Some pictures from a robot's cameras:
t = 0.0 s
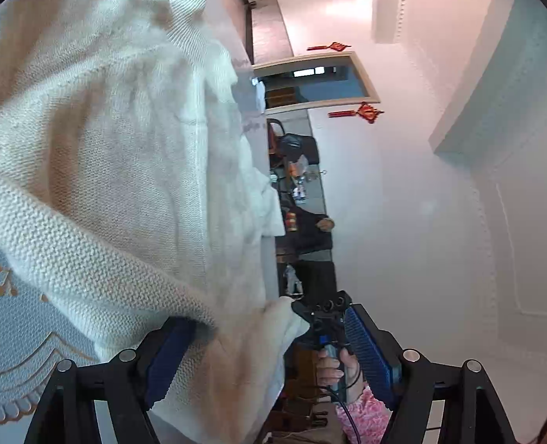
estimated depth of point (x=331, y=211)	11 feet
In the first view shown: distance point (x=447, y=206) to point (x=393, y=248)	3 feet
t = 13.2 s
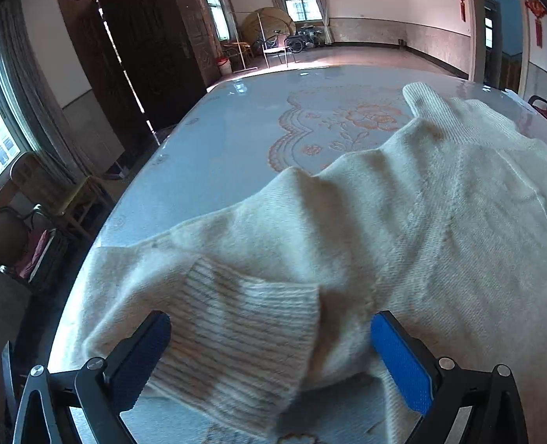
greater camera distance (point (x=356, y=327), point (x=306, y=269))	point (x=306, y=269)
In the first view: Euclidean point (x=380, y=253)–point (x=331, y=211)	3 feet
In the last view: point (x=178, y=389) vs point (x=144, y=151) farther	point (x=144, y=151)
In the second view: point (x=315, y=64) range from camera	13 feet
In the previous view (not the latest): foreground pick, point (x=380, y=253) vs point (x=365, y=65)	point (x=380, y=253)
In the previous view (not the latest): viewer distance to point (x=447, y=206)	9 feet
